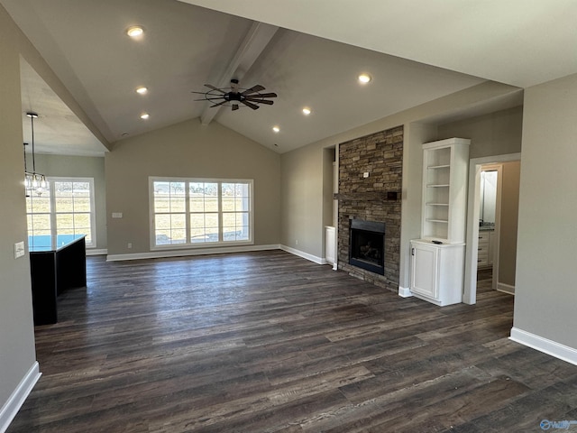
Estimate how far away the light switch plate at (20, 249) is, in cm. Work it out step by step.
Opposite edges: (19, 241), (20, 257)
Actual size ≈ 12.3 cm
Apparent size = √((20 − 19)² + (257 − 241)²) = 16 px
Focal length ≈ 310 px
Depth = focal length × actual size / apparent size = 310 × 12.3 / 16 = 238.3 cm
